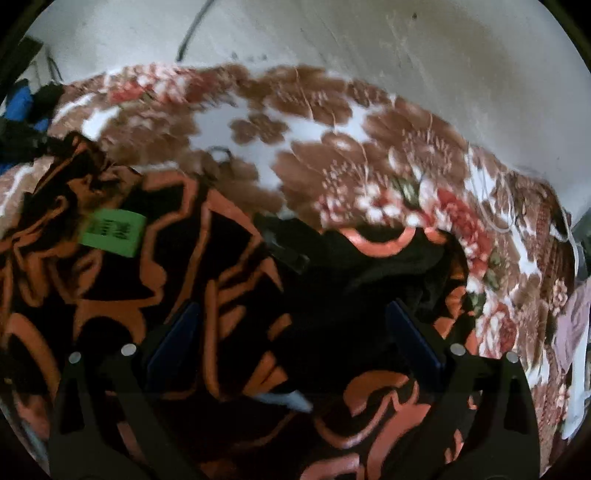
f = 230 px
1. Compute the depth of point <226, 74> in camera coordinates. I need it in cm. Round it. Return JSON.
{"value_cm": 33}
2. quick check: point <279, 214> or point <266, 126> closer to cam? Return JSON.
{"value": "point <279, 214>"}
3. Tell me: point <125, 117> or point <306, 58>, which is nearer the camera? Return JSON.
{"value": "point <125, 117>"}
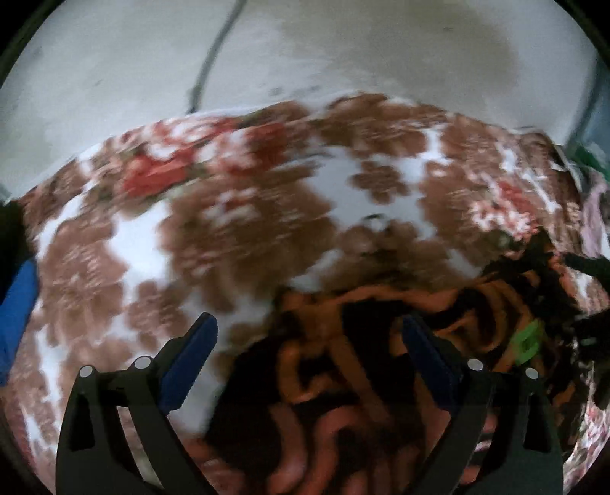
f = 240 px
4. Compute the depth of point <138, 246> in camera coordinates. I need it in cm. Round it. Return JSON.
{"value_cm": 22}
5. quick check: point <248, 178> or point <424, 165> closer to cam? Return JSON.
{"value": "point <248, 178>"}
6. Tell me: point <432, 121> or point <242, 329>, which is nearer the camera? Return JSON.
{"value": "point <242, 329>"}
